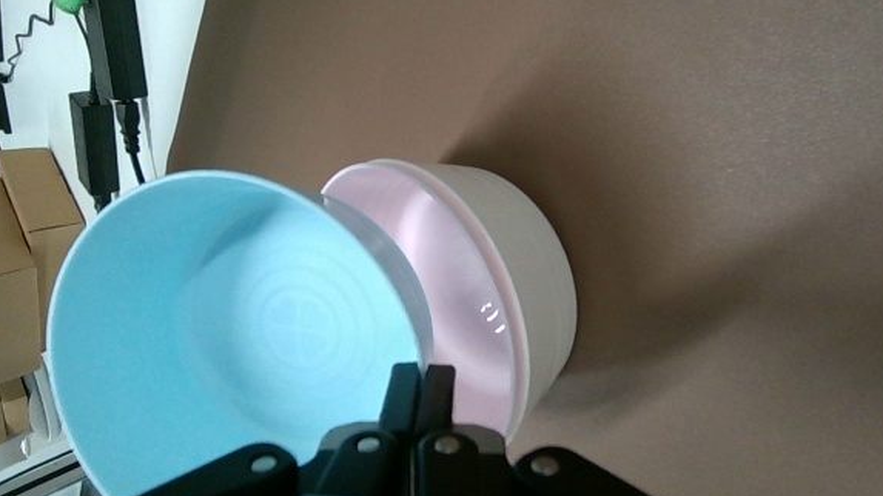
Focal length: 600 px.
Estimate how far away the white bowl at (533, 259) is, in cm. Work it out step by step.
Real size ≈ 9.5 cm
Edges: (406, 162), (547, 391)
Size in pixels = √((547 − 406)² + (391 − 162)²) = 269 px
Distance = focal length × real size / size in pixels = 600 × 9.5 / 269 = 21.2 cm
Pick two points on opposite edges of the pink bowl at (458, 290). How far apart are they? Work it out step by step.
Real size ≈ 9.4 cm
Edges: (407, 163), (545, 392)
Size in pixels = √((545 − 407)² + (392 − 163)²) = 267 px
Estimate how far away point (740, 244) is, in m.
0.180
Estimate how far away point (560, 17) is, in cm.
21.0
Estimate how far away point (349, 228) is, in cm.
15.1
